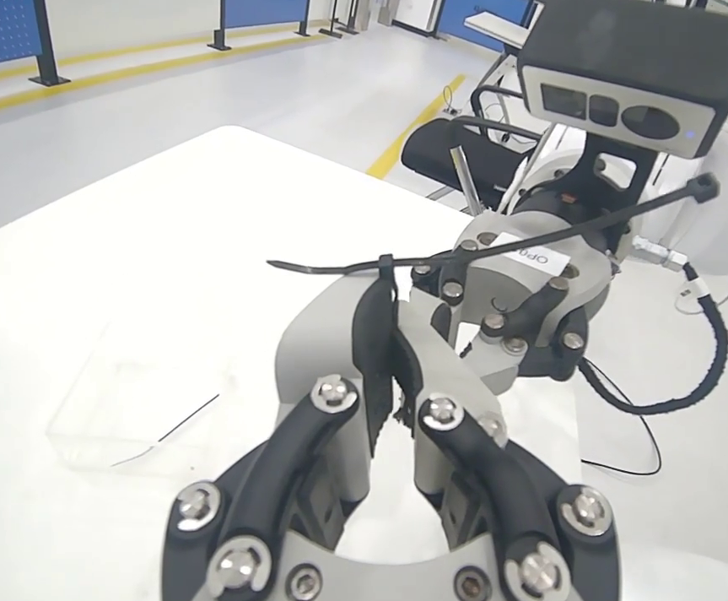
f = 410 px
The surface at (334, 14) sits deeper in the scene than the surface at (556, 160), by 3890 millimetres.
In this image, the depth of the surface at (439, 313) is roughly 180 millimetres.
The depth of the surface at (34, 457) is 260 millimetres.
